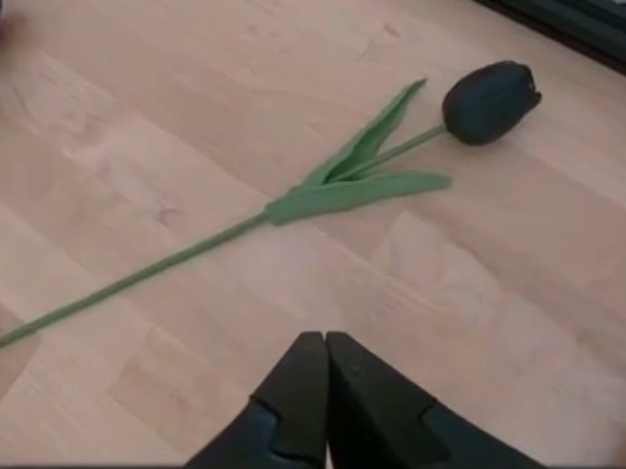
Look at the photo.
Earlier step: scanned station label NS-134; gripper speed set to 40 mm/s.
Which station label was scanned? NS-134
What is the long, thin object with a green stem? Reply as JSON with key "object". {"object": "artificial tulip"}
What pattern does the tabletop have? Wood grain in plank-like blocks
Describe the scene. A dark tulip with a green stem and two long leaves lies diagonally across a light wooden surface. The dark gripper reaches in from the bottom of the view, and part of a black object shows in the top right corner.
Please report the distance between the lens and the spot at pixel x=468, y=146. 30.1 centimetres
